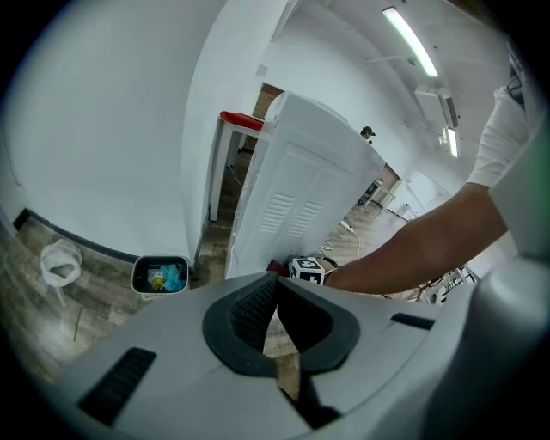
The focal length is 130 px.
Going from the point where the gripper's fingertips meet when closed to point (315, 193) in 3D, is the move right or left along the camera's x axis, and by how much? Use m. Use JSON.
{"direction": "right", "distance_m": 0.077}

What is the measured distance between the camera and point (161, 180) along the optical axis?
0.268m

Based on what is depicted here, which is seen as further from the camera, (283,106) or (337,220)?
(337,220)

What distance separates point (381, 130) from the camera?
82.79 inches

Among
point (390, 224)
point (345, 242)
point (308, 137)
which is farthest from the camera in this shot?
point (390, 224)

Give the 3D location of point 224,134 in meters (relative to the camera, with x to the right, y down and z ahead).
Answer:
(-0.245, -0.397, 0.541)

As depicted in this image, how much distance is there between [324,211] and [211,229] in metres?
0.783

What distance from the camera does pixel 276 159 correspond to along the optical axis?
20.7cm

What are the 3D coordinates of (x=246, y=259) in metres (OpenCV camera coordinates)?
(-0.095, 0.140, 0.403)

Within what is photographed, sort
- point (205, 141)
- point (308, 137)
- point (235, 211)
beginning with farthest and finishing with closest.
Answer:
point (235, 211) > point (205, 141) > point (308, 137)

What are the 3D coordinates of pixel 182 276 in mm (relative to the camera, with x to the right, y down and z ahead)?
(-394, 252, 453)

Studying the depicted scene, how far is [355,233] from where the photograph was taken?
1633mm

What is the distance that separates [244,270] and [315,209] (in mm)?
330

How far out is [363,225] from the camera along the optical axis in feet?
6.380

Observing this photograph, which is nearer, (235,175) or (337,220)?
(337,220)

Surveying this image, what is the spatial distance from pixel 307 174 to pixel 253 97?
7.651ft

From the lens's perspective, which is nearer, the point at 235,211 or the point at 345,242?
the point at 235,211

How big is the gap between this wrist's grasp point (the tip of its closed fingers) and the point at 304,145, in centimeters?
19.3

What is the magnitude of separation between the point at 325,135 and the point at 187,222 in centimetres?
48.0

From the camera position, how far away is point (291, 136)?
0.182m

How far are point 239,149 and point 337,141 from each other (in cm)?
239.5

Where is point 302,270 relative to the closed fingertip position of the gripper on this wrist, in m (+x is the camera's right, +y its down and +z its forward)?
(0.050, 0.060, 0.152)

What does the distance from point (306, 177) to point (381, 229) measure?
2.908m

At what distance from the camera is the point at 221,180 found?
70.0 cm

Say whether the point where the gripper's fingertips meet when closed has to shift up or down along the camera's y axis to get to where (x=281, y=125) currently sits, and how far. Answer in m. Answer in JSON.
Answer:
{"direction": "up", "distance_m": 0.189}

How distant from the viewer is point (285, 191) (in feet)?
0.838

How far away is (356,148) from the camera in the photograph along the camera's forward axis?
198 millimetres
